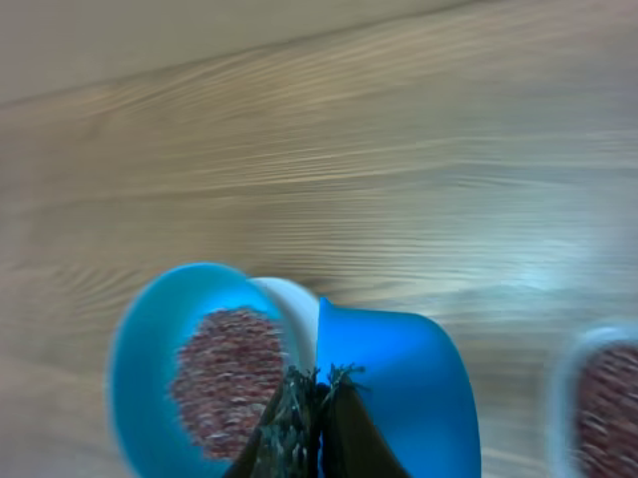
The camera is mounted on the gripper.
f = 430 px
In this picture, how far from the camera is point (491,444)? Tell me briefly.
Somewhere near 307 mm.
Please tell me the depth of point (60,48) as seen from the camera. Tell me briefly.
Estimated at 520 mm.
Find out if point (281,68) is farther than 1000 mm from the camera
no
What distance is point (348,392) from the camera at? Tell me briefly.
Somewhere near 80 mm.
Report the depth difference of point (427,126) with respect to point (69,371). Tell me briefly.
About -124 mm.
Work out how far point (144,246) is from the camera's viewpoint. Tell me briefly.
Depth: 492 mm.
